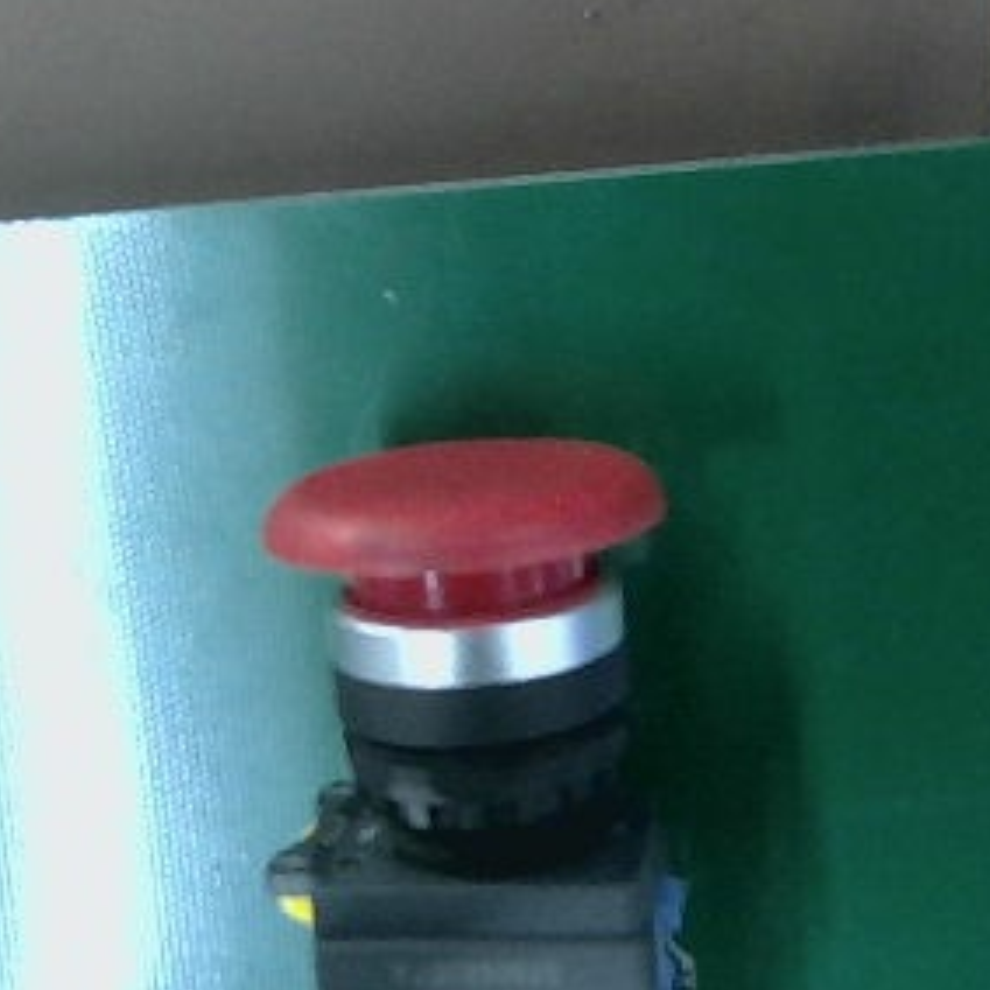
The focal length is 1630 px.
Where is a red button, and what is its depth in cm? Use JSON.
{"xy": [449, 529], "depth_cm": 15.4}
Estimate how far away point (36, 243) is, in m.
0.18
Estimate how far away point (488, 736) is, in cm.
15.7
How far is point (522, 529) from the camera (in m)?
0.15
